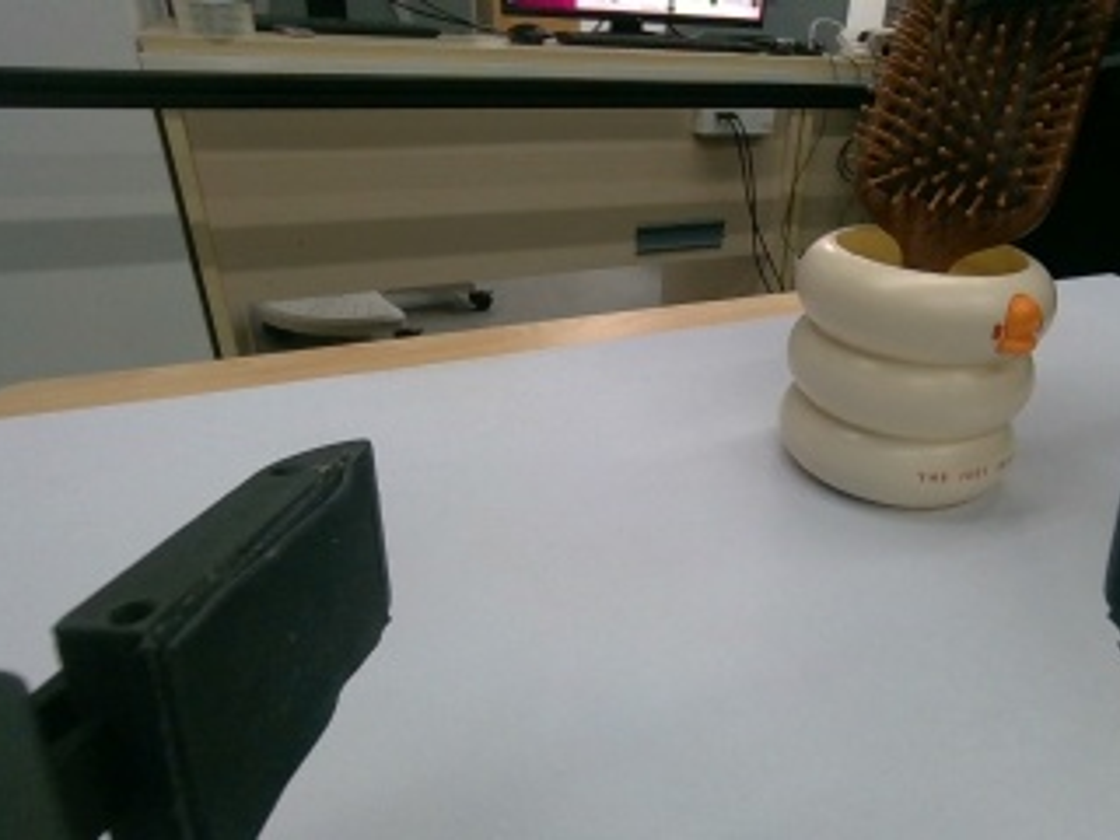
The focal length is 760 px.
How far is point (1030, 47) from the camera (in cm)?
28.5
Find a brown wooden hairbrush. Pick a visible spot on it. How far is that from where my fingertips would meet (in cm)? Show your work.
Where the fingertips would meet: at (730, 470), depth ≈ 11.4 cm
Brown wooden hairbrush: at (967, 131), depth ≈ 29.9 cm
Forward = object depth − fingertip depth = 29.9 − 11.4 = 18.5 cm
Right of the fingertips ≈ 11.0 cm
Down from the fingertips ≈ -12.2 cm
Straight-line distance = √(forward² + right² + down²) = √(18.5² + 11.0² + (-12.2)²) = 24.7 cm
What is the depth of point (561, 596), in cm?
25.8
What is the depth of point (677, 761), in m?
0.20
